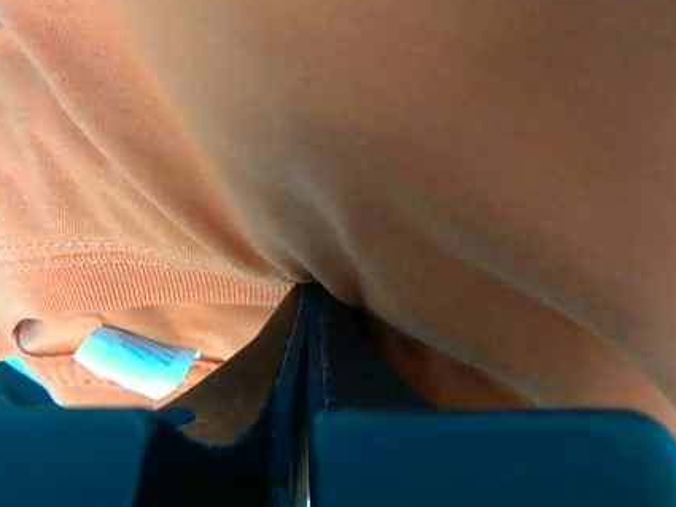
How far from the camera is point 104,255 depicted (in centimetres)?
16.0

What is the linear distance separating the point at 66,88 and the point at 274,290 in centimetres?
6.3

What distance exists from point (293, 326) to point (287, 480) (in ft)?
0.215

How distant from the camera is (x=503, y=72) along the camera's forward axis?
91 millimetres

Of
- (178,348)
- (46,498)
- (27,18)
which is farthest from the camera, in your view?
(178,348)

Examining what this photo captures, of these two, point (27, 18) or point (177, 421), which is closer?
point (177, 421)

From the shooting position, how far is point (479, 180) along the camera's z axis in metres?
0.101

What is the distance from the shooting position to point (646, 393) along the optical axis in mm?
116

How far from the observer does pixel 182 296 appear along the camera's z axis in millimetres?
157

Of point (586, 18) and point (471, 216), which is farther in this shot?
point (471, 216)

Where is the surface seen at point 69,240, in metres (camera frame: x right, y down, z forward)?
(-0.069, -0.003, 0.162)

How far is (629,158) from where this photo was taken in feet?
0.302

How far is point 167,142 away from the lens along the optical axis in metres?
0.131

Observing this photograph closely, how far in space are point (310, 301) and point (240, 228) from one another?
0.079 feet

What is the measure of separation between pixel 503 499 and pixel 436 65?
75mm

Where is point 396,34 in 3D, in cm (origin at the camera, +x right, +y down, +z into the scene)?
(0.9, -3.3, 9.3)

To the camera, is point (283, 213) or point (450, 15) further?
point (283, 213)

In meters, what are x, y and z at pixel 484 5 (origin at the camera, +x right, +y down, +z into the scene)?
(0.021, -0.035, 0.087)

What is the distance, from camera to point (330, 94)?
103 millimetres

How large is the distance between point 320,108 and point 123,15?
0.045 meters

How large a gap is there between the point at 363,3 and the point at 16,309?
0.452 ft

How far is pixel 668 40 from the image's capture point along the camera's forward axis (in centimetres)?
8.1

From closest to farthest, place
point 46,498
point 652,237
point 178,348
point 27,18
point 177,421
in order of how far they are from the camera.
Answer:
point 46,498
point 177,421
point 652,237
point 27,18
point 178,348
